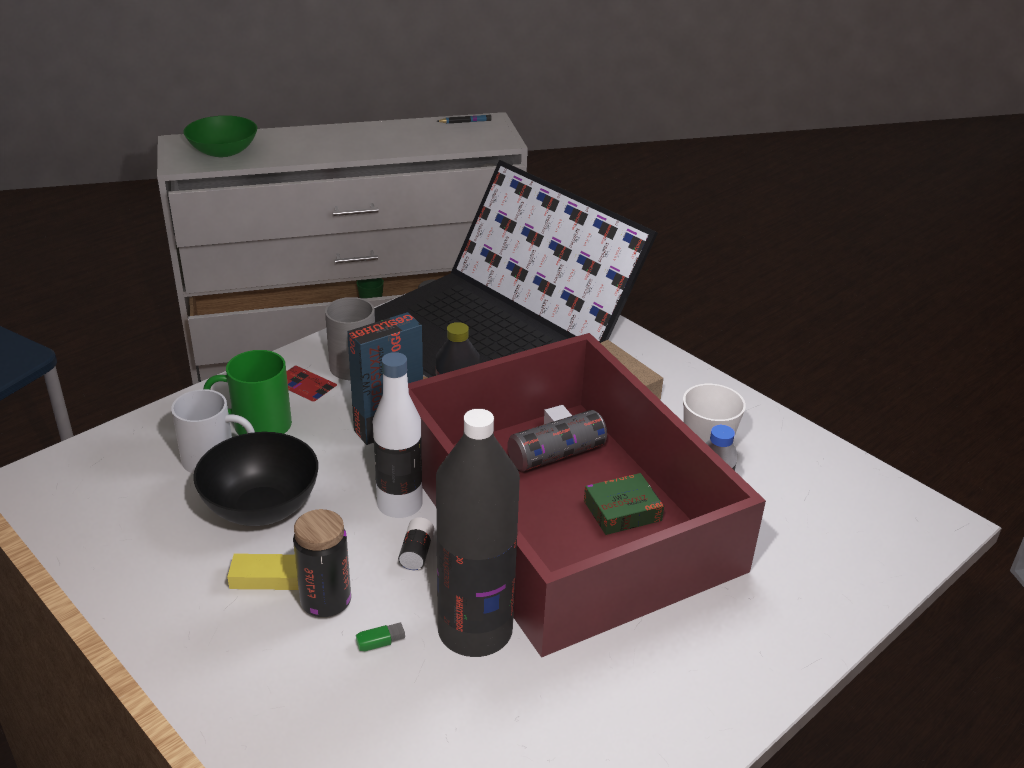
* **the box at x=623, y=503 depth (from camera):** 1.44 metres.
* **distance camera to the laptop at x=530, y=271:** 1.83 metres.
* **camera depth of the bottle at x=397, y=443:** 1.37 metres.
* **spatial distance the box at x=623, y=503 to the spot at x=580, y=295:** 0.45 metres.
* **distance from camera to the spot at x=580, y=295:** 1.77 metres.
